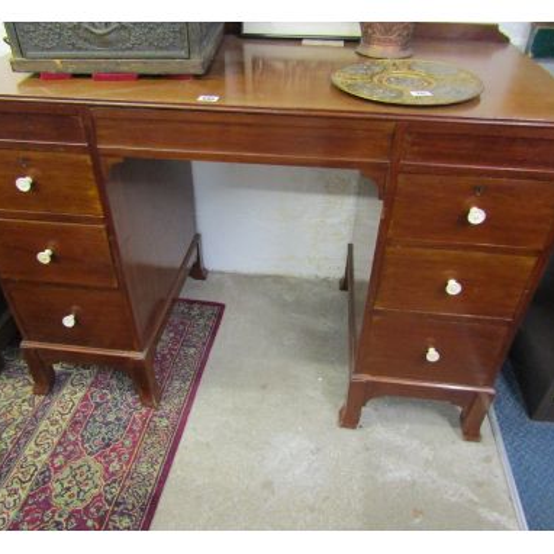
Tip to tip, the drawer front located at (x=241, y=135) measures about 0.59 metres.
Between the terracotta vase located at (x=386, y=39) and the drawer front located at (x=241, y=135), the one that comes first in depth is the drawer front.
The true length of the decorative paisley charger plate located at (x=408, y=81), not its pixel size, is 0.32 metres.
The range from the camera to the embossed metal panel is 1.23 metres.
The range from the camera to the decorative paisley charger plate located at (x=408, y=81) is 1.23 metres.
